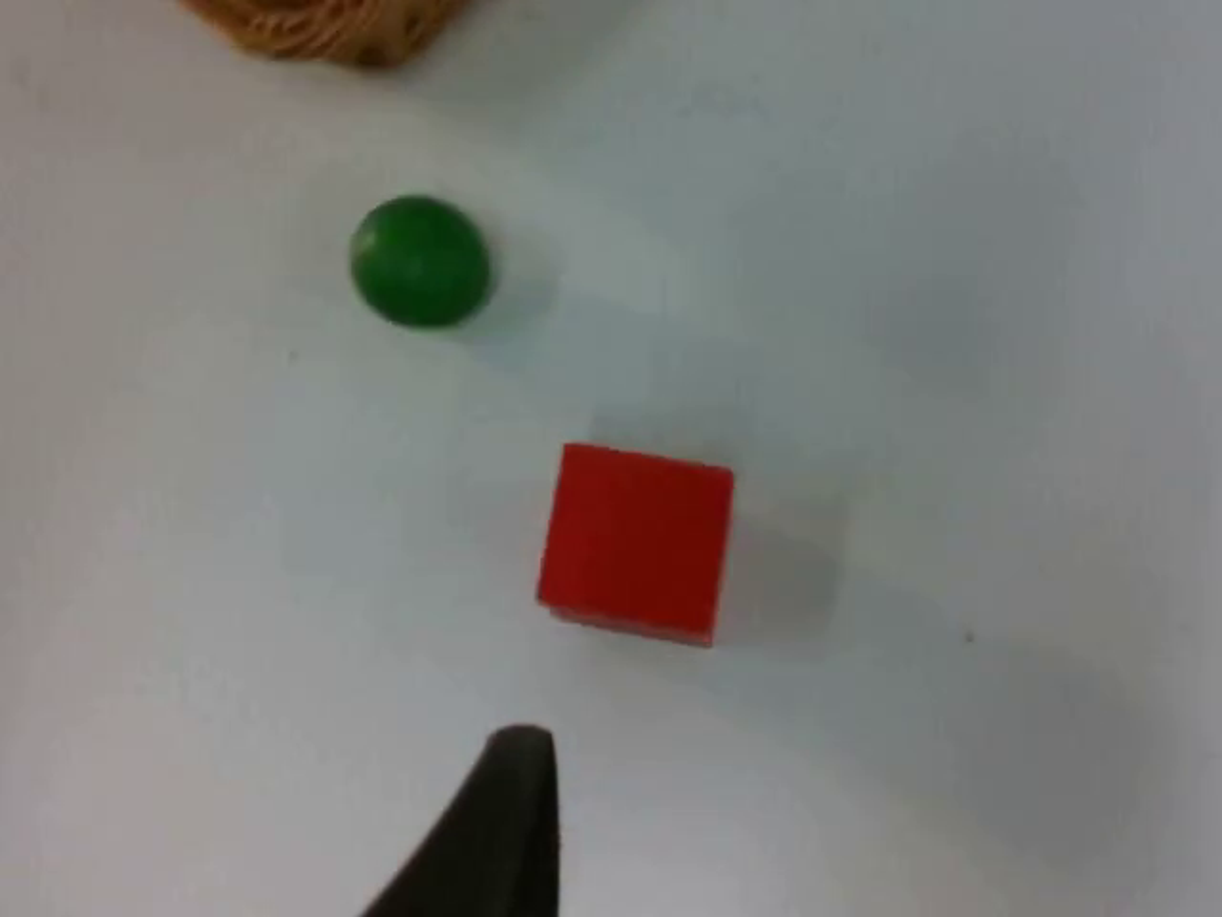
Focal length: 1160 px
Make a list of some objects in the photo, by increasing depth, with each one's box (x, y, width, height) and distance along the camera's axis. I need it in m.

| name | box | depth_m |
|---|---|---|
| red cube | [538, 443, 195, 203] | 0.321 |
| green ball | [349, 197, 142, 130] | 0.362 |

